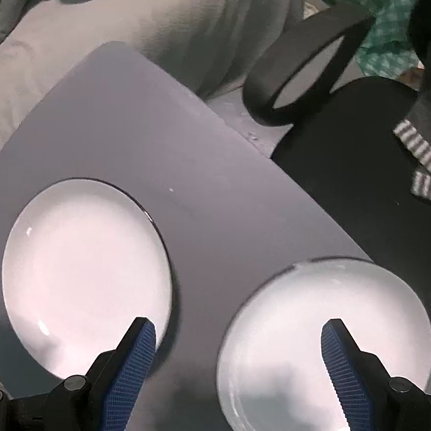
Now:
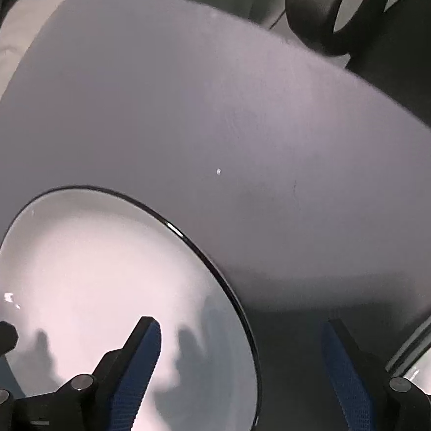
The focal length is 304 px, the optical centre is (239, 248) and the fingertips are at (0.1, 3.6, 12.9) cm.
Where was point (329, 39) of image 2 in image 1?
[269, 114]
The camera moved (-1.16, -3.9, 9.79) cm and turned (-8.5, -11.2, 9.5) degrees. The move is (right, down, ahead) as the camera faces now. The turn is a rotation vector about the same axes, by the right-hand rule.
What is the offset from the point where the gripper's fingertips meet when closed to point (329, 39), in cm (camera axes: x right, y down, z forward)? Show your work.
Match in image 1: (269, 114)
Lens distortion: too large to triangulate
Depth by eye ~ 21.6 cm
Right of the camera ~ 8.0 cm
Down from the camera ~ -18.7 cm
Offset = (right, down, depth) - fingertips = (8.0, -18.7, 21.6) - (0.1, 3.6, 12.9) = (7.9, -22.3, 8.7) cm
Between the fingers? no
